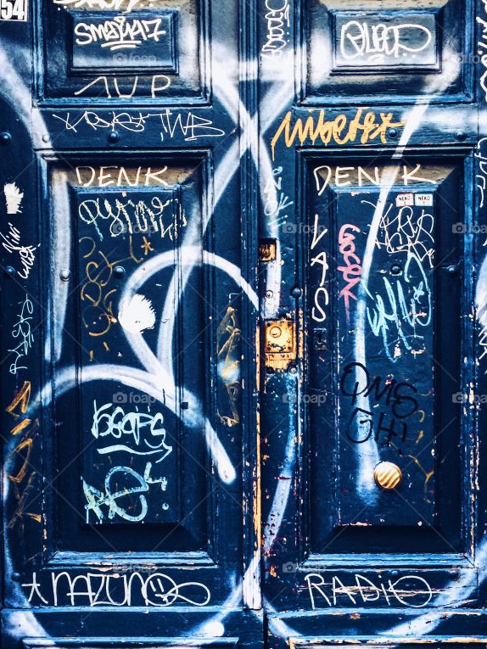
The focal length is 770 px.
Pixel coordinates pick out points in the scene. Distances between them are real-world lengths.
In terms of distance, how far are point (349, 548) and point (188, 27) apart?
2.05m

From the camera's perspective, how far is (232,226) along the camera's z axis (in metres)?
2.86

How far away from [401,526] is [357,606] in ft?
1.12

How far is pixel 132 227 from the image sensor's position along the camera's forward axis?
291cm

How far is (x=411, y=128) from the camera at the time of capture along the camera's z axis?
2.82 meters

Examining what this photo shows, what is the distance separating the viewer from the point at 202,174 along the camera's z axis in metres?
2.90

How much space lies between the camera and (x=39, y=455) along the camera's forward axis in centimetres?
293

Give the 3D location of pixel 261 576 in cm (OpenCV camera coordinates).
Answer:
(7, 95, 285)

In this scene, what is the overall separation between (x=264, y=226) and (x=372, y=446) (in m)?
0.92

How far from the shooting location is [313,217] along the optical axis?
288 cm

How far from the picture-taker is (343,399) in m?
2.86

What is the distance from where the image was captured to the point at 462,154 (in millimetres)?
2813

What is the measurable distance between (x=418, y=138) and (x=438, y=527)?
1.45m

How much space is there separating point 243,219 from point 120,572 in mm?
1400

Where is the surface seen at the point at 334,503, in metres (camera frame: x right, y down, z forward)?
(0.34, 0.68, 2.85)

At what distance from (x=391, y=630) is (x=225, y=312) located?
1337 mm

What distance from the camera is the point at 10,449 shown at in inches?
116

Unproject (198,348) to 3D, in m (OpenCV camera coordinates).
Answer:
(-0.17, 0.09, 2.89)
